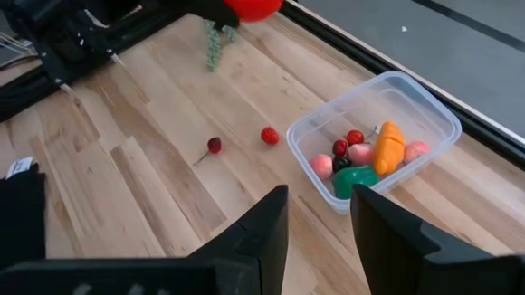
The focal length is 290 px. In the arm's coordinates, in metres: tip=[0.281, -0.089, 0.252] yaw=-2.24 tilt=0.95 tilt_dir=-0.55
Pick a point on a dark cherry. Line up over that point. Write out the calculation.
Dark cherry: at (340, 163)
Spot straight below the gripper: (343, 290)
Error right in the image ≈ 0.009 m
Error up in the image ≈ 0.148 m
Image right, in the arm's axes = (cos(yaw), sin(yaw)) = (cos(-2.24), sin(-2.24)) = (-0.620, -0.784)
Image up, in the arm's axes = (-sin(yaw), cos(yaw)) = (0.784, -0.620)
Move = error right · image right + error up · image up = 0.009 · (-0.620, -0.784) + 0.148 · (0.784, -0.620) = (0.110, -0.099) m
Goal = tip + move = (0.281, -0.089) + (0.110, -0.099) = (0.391, -0.188) m
Distance to move = √(0.110² + (-0.099)²) = 0.148 m
Lined up already (within 0.02 m)? 0.148 ≥ 0.02, so no
